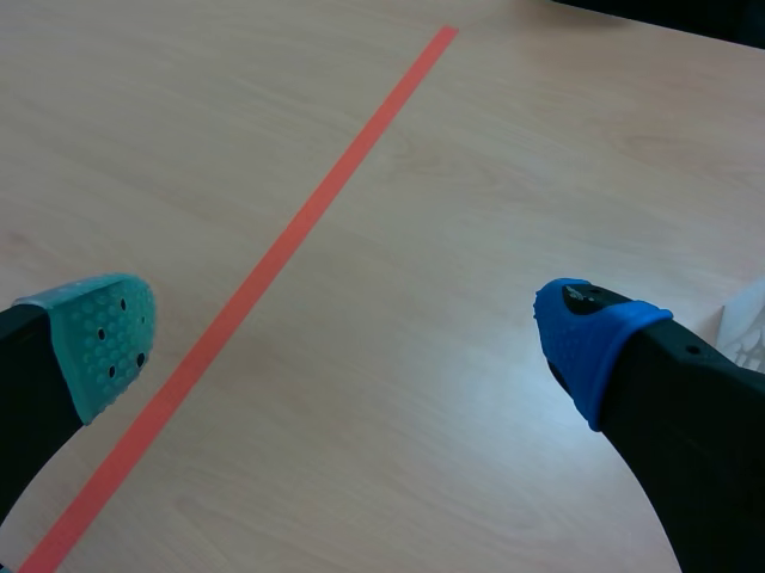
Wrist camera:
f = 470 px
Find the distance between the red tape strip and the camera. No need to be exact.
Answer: 12 in
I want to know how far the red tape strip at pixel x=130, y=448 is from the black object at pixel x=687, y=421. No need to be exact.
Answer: 13 in
